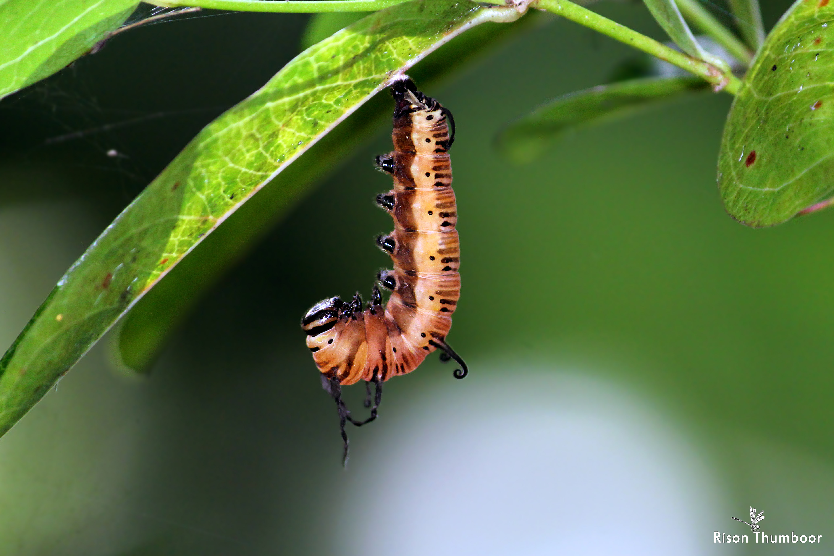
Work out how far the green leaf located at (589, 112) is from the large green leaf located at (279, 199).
About 1.3 inches apart.
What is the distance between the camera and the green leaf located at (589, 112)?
The camera is 2.8 inches from the green leaf located at (589, 112).
